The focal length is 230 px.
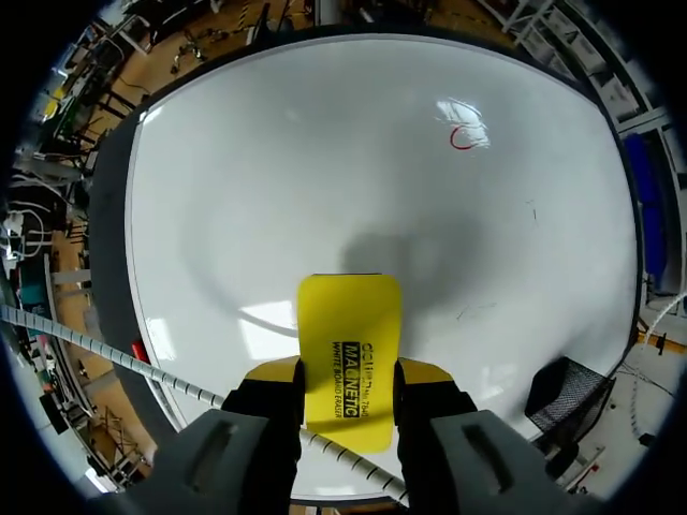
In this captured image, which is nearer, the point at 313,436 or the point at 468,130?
the point at 313,436

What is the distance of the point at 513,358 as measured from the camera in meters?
0.173

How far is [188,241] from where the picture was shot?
0.171 meters

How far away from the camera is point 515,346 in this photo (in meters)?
0.173

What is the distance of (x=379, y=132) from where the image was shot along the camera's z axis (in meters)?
0.166

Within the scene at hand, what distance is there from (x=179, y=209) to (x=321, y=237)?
147mm

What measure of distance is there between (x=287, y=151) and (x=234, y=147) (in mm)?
54

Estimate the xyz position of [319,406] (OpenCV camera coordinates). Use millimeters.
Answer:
(-15, 74, 100)

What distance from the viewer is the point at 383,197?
6.65 inches

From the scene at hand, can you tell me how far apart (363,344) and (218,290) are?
141 millimetres

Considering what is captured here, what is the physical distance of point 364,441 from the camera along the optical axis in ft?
0.323

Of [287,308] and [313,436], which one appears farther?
[287,308]

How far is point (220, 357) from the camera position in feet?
0.575

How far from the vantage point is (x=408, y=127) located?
0.166 metres

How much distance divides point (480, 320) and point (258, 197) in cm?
21.7

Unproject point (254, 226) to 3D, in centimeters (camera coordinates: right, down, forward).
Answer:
(-7.6, -2.9, 17.0)

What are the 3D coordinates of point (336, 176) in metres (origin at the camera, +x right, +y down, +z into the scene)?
(-0.010, -0.068, 0.168)

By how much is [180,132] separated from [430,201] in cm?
26.8

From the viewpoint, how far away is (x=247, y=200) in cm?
17.0

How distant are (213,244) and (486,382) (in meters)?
0.292

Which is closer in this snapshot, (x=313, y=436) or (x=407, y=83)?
(x=313, y=436)
